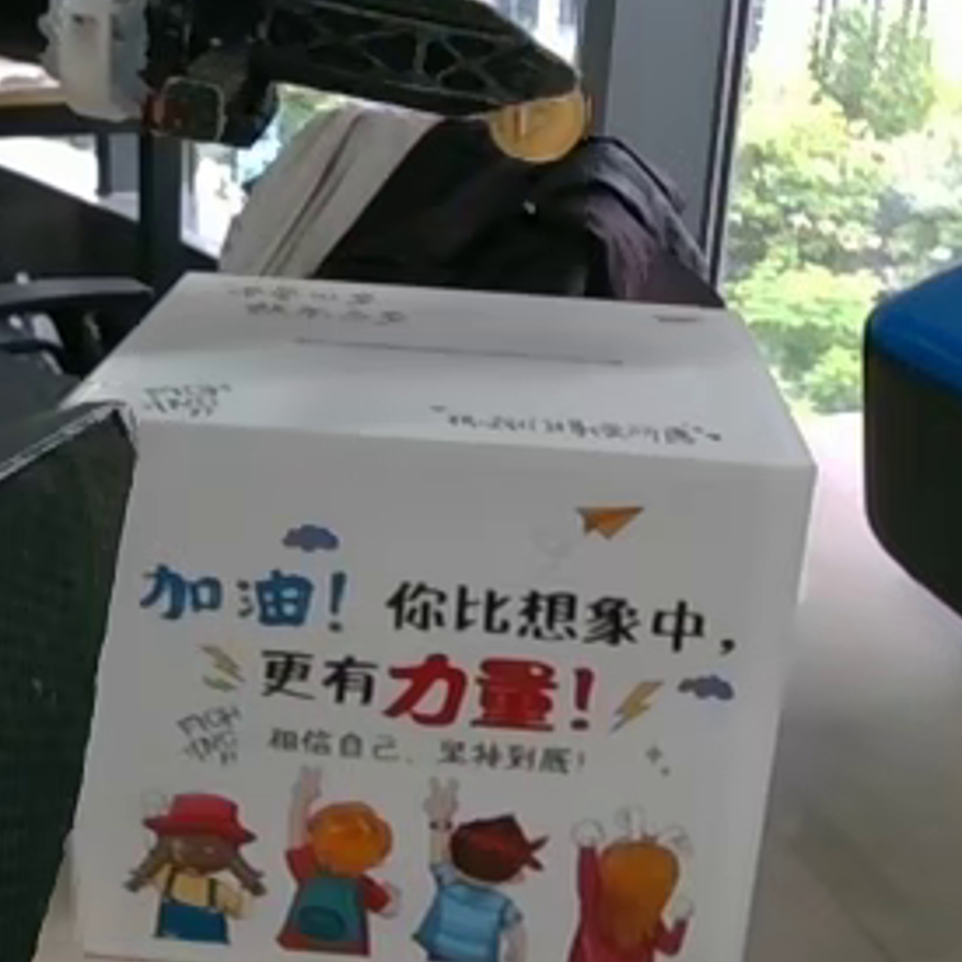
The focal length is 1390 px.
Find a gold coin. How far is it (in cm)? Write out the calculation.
Location: (540, 131)
Edge pixels: (495, 140), (587, 121)
Span in pixels = sqrt((587 - 495)^2 + (140 - 121)^2) = 94 px
True span: about 2.7 cm
Depth = focal length * true span / span in pixels = 1390 * 2.7 / 94 = 39.9 cm
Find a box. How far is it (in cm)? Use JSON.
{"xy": [456, 589], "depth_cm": 30.8}
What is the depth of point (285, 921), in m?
0.327
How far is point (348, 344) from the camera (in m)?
0.352
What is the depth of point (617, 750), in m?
0.314
